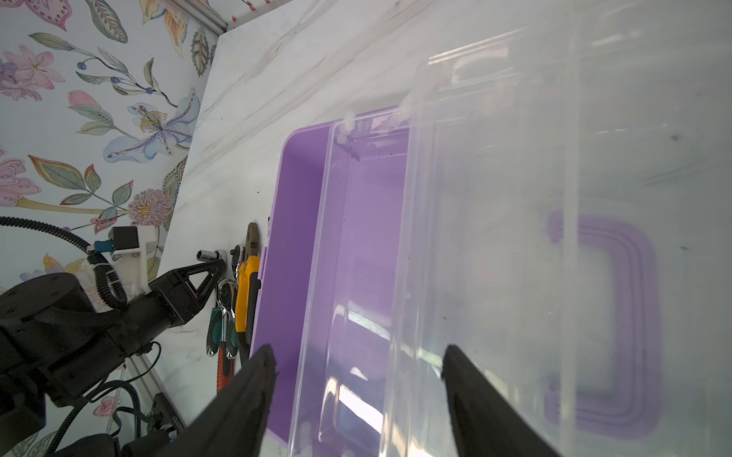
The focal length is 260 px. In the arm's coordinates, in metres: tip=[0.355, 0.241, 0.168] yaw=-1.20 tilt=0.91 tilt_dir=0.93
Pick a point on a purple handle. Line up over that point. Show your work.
Purple handle: at (623, 416)
Where the gripper would land: (456, 320)
Offset right in the picture ~ 0.092 m
Offset up in the picture ~ -0.048 m
Picture right, in the arm's axes = (cos(yaw), sin(yaw)) = (cos(-1.20), sin(-1.20)) = (0.362, -0.932)
Picture up, in the arm's axes = (-sin(yaw), cos(yaw)) = (0.932, 0.362)
Move = offset right * picture right + offset up * picture up = 0.092 * (0.362, -0.932) + (-0.048) * (0.932, 0.362) = (-0.011, -0.103) m
Goal = tip + move = (0.355, 0.241) + (-0.011, -0.103) = (0.344, 0.138) m
Length of the move = sqrt((-0.011)**2 + (-0.103)**2) = 0.104 m
Already lined up (within 0.02 m)? 0.104 >= 0.02, so no
